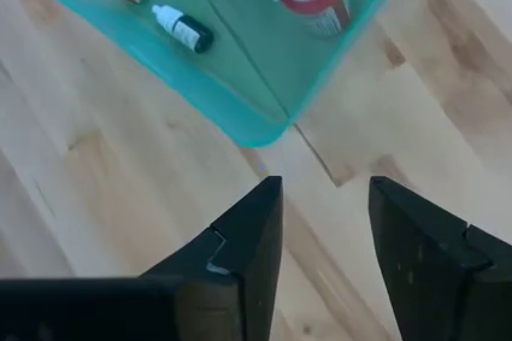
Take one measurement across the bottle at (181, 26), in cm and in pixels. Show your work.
Real span ≈ 5.1 cm
Opposite edges: (152, 7), (210, 46)
Span in the image = sqrt((210 - 152)^2 + (46 - 7)^2) = 70 px
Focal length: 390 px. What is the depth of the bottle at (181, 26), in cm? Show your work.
Depth = focal length * real span / span in the image = 390 * 5.1 / 70 = 28.4 cm
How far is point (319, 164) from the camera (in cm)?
27.6
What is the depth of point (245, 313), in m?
0.063
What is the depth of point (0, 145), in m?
0.331
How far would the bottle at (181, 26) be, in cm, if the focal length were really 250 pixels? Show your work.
Depth = focal length * real span / span in the image = 250 * 5.1 / 70 = 18.2 cm
